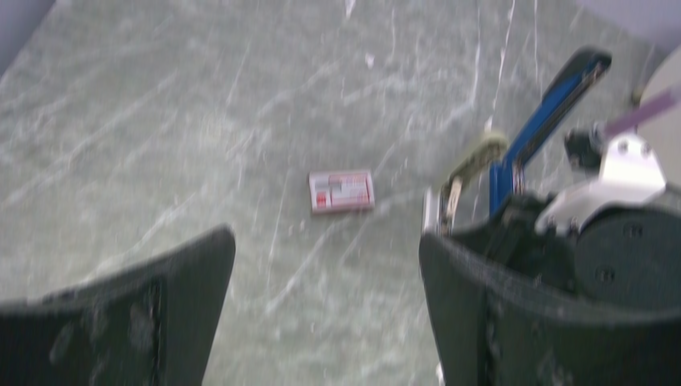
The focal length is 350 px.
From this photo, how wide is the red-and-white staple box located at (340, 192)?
3.6 cm.

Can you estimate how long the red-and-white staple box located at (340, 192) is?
6.8 cm.

